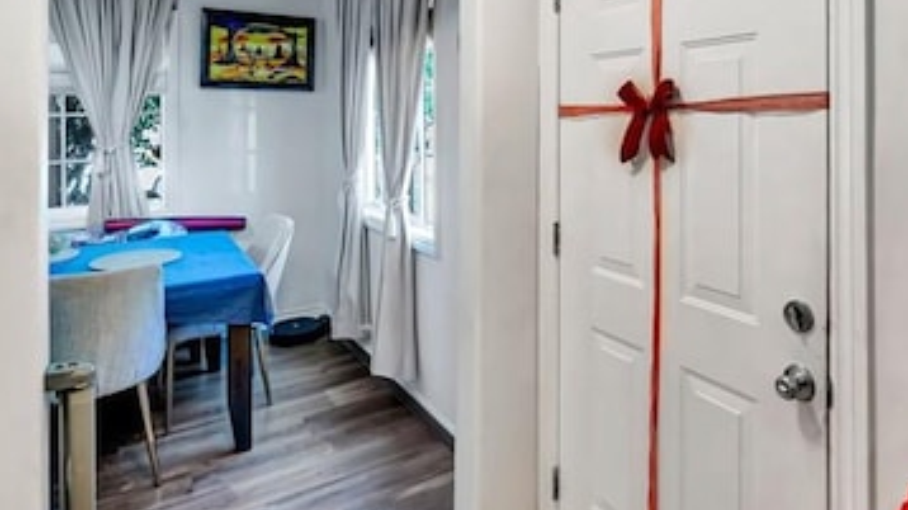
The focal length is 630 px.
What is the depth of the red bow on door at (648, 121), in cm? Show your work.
Endpoints: (667, 78), (667, 164)
True span ≈ 22.3 cm
Span in pixels = 164 − 78 = 86 px
Depth = focal length × true span ÷ span in pixels = 630 × 22.3 ÷ 86 = 163.4 cm
